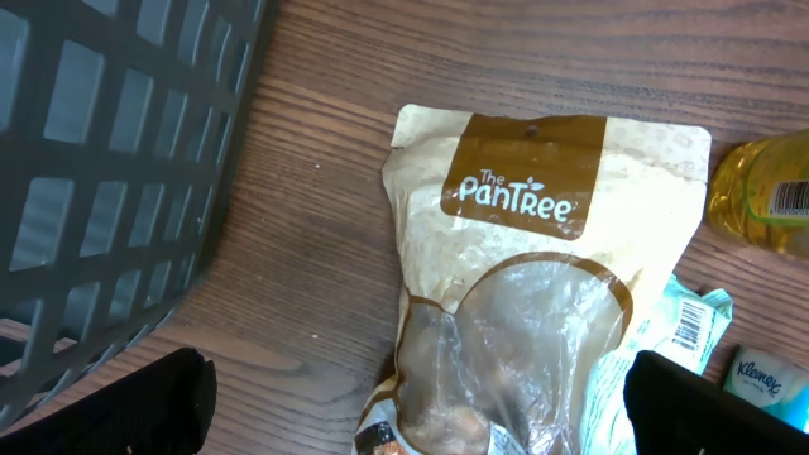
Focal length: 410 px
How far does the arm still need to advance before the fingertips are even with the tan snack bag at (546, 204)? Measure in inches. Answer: 4.3 inches
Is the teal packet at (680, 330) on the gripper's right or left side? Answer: right
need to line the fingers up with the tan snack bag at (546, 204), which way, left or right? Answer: right
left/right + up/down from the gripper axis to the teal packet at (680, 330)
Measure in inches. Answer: 5.7 inches right, 2.8 inches down
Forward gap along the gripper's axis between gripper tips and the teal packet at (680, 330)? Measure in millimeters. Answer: 100 millimeters
